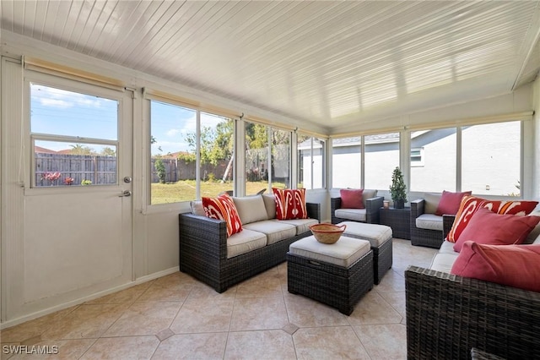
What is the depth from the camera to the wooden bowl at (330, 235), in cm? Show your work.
Opposite edges: (310, 228), (344, 231)
Physical size across the view ≈ 33.4 cm
Size in pixels = √((344 - 310)² + (231 - 228)²) = 34 px
Focal length ≈ 230 px
Distance = focal length × physical size / size in pixels = 230 × 33.4 / 34 = 225.9 cm
